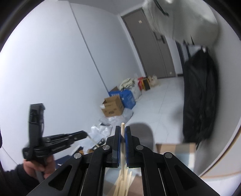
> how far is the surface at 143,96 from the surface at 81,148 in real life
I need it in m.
It's about 1.370 m.
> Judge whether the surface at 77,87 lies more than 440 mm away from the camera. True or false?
True
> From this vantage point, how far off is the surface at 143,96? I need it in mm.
I'd say 1740 mm.
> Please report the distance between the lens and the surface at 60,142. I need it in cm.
12.9 cm, roughly.
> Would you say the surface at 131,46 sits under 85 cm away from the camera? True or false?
False
